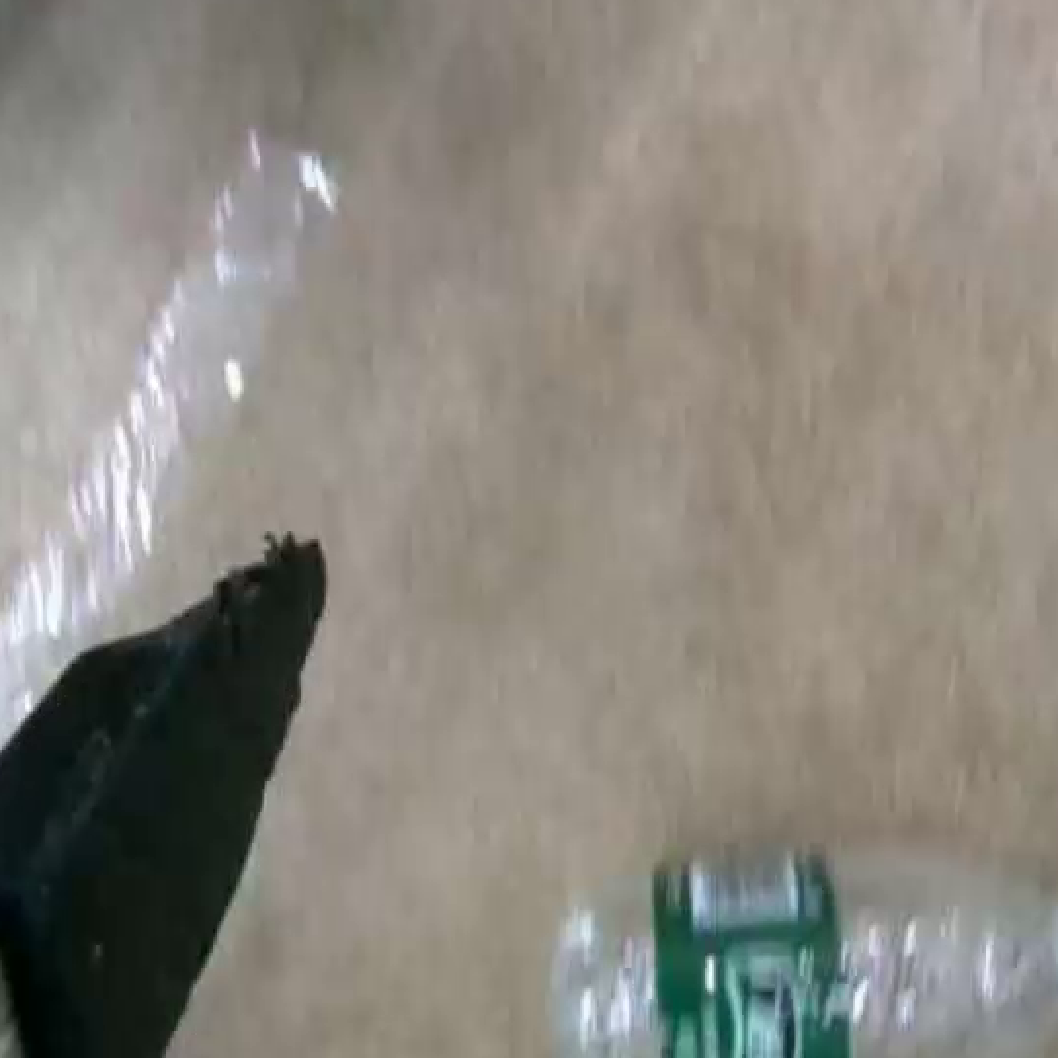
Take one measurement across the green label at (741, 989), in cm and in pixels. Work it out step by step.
True size ≈ 5.2 cm
Edges: (656, 996), (841, 983)
Size in the image = √((841 - 656)² + (996 - 983)²) = 185 px
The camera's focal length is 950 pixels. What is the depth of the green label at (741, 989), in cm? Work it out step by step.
Distance = focal length × true size / size in the image = 950 × 5.2 / 185 = 26.7 cm
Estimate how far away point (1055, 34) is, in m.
0.348
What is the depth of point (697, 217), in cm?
36.2
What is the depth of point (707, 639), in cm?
34.1
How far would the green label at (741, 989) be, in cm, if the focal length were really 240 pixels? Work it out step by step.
Distance = focal length × true size / size in the image = 240 × 5.2 / 185 = 6.7 cm
